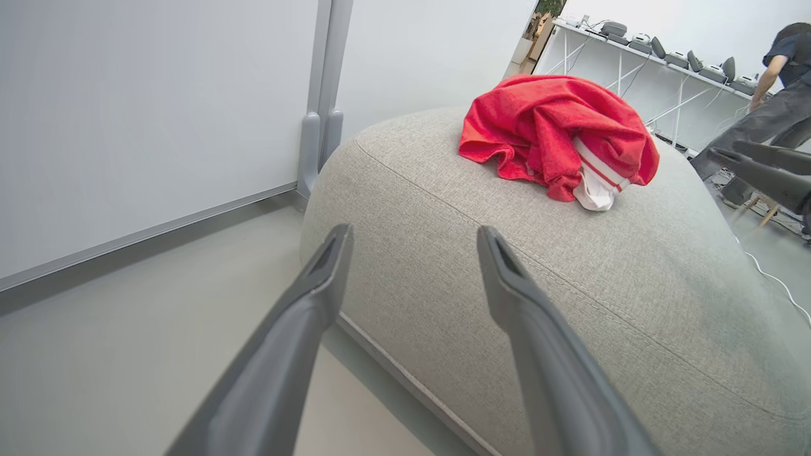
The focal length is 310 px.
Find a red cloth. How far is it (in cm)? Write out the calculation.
Location: (539, 109)
Edge pixels: (475, 100), (654, 174)
Apparent size = √((654 - 475)² + (174 - 100)²) = 194 px
Real size ≈ 20.5 cm
Depth = focal length · real size / apparent size = 310 · 20.5 / 194 = 32.8 cm
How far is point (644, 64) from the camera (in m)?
2.892
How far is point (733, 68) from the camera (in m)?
2.455
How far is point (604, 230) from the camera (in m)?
0.301
